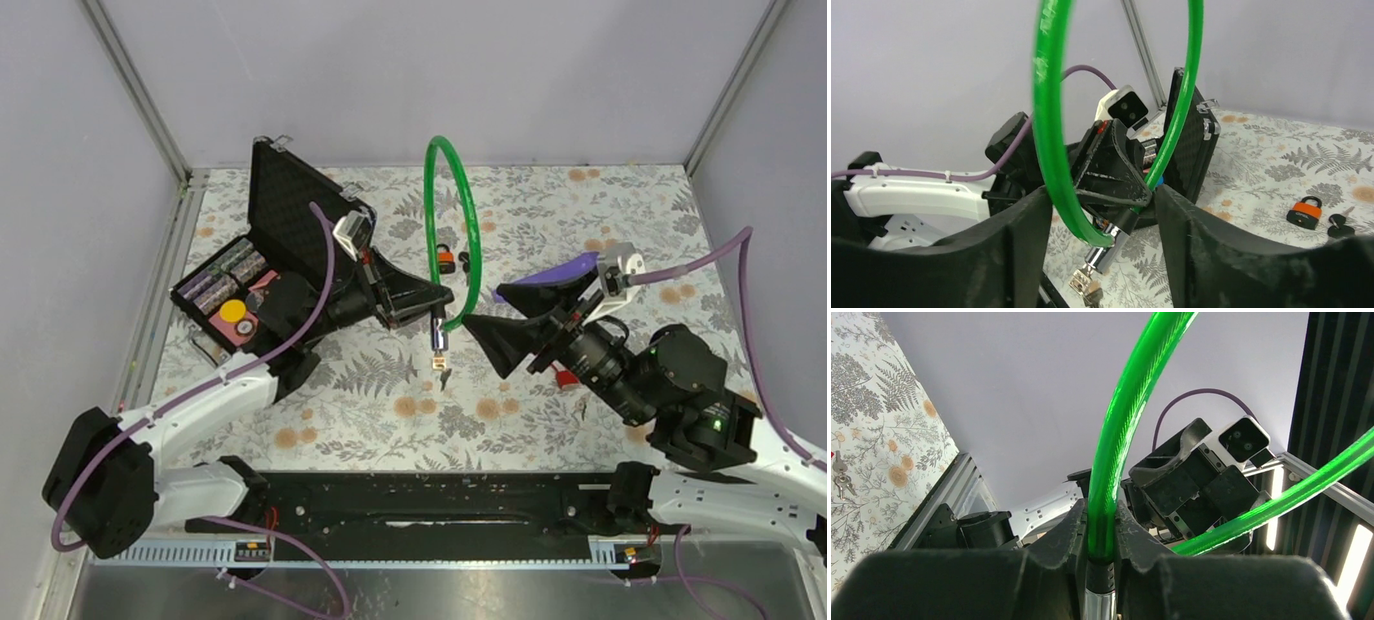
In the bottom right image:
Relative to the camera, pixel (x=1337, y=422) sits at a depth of 80.0 in.
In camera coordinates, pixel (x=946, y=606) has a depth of 1.2 in.
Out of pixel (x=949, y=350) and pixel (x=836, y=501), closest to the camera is pixel (x=836, y=501).
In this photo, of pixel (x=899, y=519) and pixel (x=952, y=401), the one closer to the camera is pixel (x=899, y=519).
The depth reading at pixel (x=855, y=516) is 14.7 in.
